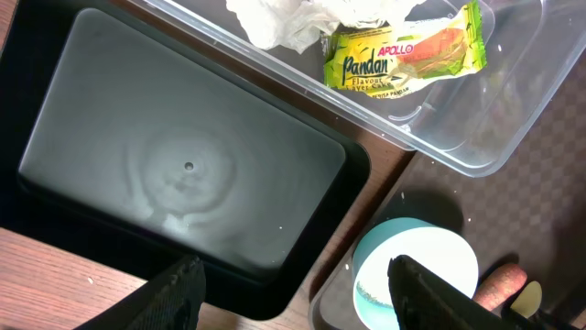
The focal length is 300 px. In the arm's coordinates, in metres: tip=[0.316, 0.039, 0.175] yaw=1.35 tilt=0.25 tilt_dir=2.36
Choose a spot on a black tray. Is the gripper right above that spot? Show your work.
Black tray: pixel (183, 165)
Where the gripper would land: (267, 152)
Offset right in the picture ≈ -0.075 m
Offset up in the picture ≈ -0.011 m
Picture right, in the arm's axes = (cos(yaw), sin(yaw)) = (cos(1.35), sin(1.35)) = (0.219, 0.976)
Picture up, in the arm's axes = (-sin(yaw), cos(yaw)) = (-0.976, 0.219)
Move = offset right * picture right + offset up * picture up = -0.075 * (0.219, 0.976) + (-0.011) * (-0.976, 0.219) = (-0.006, -0.076) m
New position = tip + move = (0.316, 0.039) + (-0.006, -0.076) = (0.310, -0.037) m
Distance to move = sqrt((-0.006)^2 + (-0.076)^2) = 0.076 m
Lined up (within 0.02 m)? 0.076 >= 0.02, so no
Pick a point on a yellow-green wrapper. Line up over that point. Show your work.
Yellow-green wrapper: pixel (402, 55)
Where the gripper would land: (267, 152)
Offset right in the picture ≈ 0.113 m
Offset up in the picture ≈ 0.086 m
Picture right, in the arm's axes = (cos(yaw), sin(yaw)) = (cos(1.35), sin(1.35)) = (0.219, 0.976)
Picture up, in the arm's axes = (-sin(yaw), cos(yaw)) = (-0.976, 0.219)
Move = offset right * picture right + offset up * picture up = 0.113 * (0.219, 0.976) + 0.086 * (-0.976, 0.219) = (-0.059, 0.129) m
New position = tip + move = (0.316, 0.039) + (-0.059, 0.129) = (0.257, 0.168) m
Distance to move = sqrt((-0.059)^2 + 0.129^2) = 0.142 m
Lined up before the move (within 0.02 m)? 0.142 >= 0.02, so no
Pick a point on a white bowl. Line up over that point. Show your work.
White bowl: pixel (447, 257)
Where the gripper would land: (267, 152)
Offset right in the picture ≈ 0.172 m
Offset up in the picture ≈ -0.099 m
Picture right, in the arm's axes = (cos(yaw), sin(yaw)) = (cos(1.35), sin(1.35)) = (0.219, 0.976)
Picture up, in the arm's axes = (-sin(yaw), cos(yaw)) = (-0.976, 0.219)
Move = offset right * picture right + offset up * picture up = 0.172 * (0.219, 0.976) + (-0.099) * (-0.976, 0.219) = (0.134, 0.146) m
New position = tip + move = (0.316, 0.039) + (0.134, 0.146) = (0.450, 0.185) m
Distance to move = sqrt(0.134^2 + 0.146^2) = 0.198 m
Lined up before the move (within 0.02 m)? 0.198 >= 0.02, so no
